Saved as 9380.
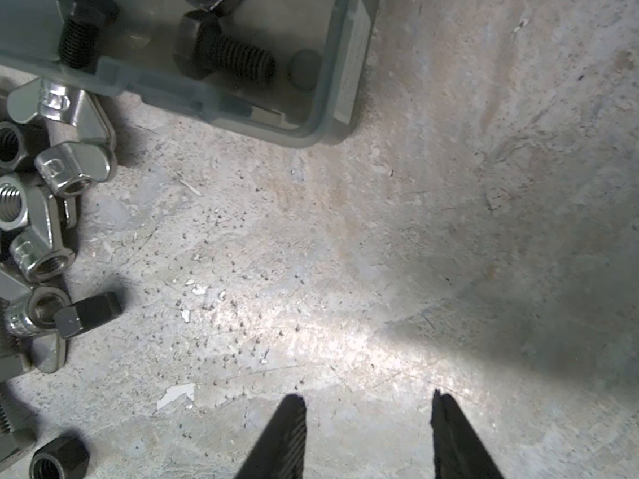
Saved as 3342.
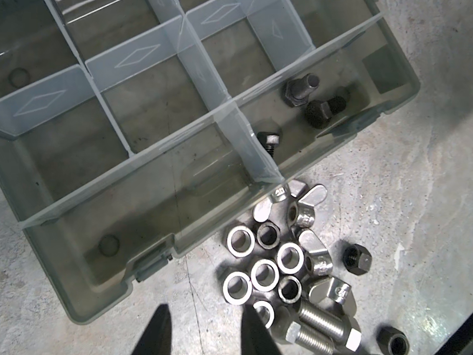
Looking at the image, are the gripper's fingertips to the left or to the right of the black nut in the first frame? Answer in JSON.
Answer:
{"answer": "right"}
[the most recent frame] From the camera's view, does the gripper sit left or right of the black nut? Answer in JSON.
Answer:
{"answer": "left"}
